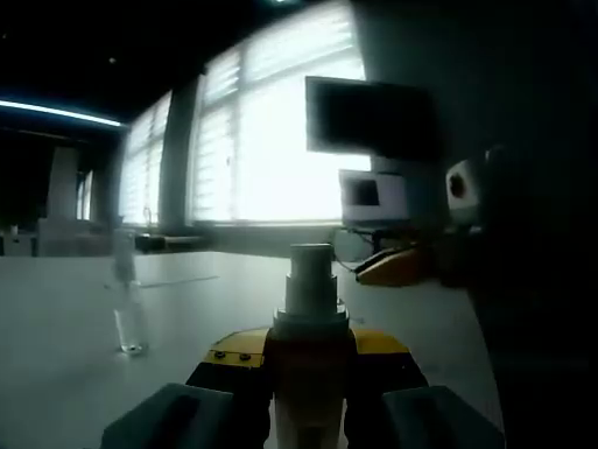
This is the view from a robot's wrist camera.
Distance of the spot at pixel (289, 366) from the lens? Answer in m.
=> 0.086
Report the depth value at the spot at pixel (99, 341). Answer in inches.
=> 6.9
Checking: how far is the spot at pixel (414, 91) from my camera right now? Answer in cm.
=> 97.3
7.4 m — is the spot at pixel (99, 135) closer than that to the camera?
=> Yes.
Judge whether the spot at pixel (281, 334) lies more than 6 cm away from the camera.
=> Yes.
